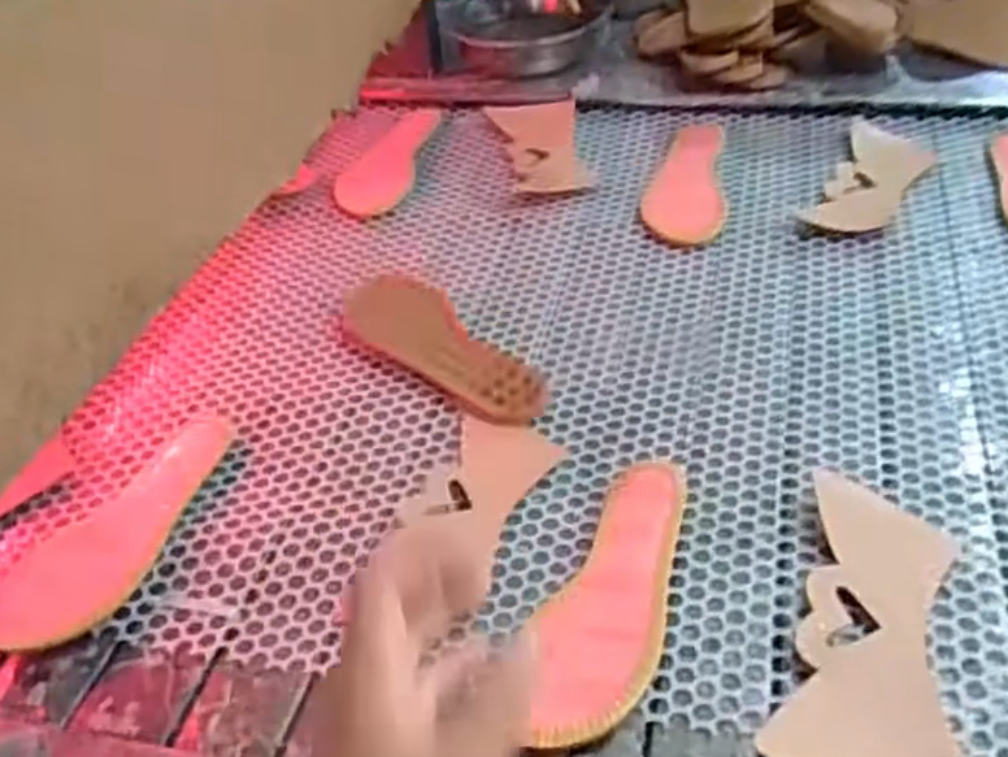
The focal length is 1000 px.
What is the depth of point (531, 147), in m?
1.077
